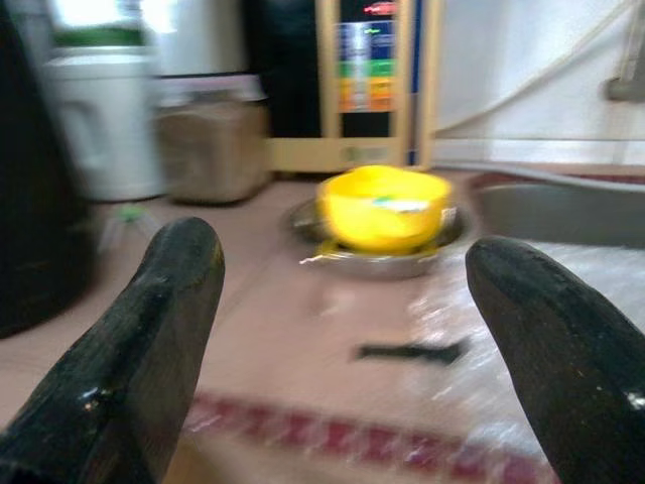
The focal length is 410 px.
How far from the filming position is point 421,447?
0.612 feet

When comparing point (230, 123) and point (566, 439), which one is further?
point (230, 123)

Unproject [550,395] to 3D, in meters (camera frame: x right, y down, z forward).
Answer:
(0.041, 0.028, 0.072)

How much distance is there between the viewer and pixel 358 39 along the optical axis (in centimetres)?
47.4

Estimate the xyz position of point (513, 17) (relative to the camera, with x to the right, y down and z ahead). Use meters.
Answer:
(0.269, -0.316, 0.574)

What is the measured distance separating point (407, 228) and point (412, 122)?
0.253 m

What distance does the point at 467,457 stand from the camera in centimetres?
18.0

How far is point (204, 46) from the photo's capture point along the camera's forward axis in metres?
0.438

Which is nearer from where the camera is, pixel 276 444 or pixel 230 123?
pixel 276 444

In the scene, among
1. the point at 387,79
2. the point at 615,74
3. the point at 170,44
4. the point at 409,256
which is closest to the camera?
the point at 409,256

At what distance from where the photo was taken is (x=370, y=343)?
0.823 ft

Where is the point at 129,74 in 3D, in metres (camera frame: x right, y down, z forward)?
(-0.225, -0.189, 0.461)

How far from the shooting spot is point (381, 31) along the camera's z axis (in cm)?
46.7

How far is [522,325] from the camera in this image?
8.0 cm

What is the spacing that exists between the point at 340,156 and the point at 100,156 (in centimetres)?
29.7

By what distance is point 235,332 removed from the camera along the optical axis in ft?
0.878

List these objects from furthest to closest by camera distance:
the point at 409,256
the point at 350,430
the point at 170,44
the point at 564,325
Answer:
the point at 170,44 > the point at 409,256 > the point at 350,430 > the point at 564,325

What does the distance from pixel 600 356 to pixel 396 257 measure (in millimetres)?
233

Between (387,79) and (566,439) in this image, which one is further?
(387,79)

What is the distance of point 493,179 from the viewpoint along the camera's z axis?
581 mm

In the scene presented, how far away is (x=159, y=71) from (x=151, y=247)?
17.21 inches

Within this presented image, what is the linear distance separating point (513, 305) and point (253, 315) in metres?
0.223

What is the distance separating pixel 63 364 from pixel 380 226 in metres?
0.257
